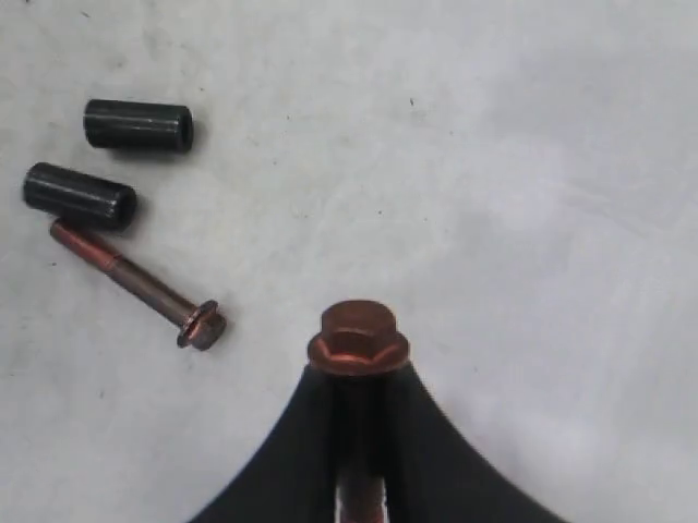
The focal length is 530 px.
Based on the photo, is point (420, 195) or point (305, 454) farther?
point (420, 195)

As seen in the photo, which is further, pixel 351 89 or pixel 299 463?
pixel 351 89

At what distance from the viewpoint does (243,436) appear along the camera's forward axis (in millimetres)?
208

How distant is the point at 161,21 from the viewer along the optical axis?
0.657ft

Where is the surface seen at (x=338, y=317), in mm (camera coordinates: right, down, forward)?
(-2, 15, 100)

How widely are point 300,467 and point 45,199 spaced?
0.522 feet

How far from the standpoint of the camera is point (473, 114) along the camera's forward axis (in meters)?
0.205

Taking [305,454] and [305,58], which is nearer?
[305,454]

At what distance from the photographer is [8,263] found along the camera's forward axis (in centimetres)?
20.4

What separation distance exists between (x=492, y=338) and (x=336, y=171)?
0.290 feet

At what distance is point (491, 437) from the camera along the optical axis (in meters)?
0.209

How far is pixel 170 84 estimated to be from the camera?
0.202 meters

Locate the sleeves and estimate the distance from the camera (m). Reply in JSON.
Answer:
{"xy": [137, 124], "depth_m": 0.188}

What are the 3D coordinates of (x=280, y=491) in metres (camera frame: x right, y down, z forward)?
(-0.009, 0.034, 0.072)

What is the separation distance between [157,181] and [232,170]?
0.094 feet

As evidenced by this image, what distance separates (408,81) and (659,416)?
0.533ft

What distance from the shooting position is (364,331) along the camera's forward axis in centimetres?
9.7

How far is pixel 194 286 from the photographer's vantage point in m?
0.206
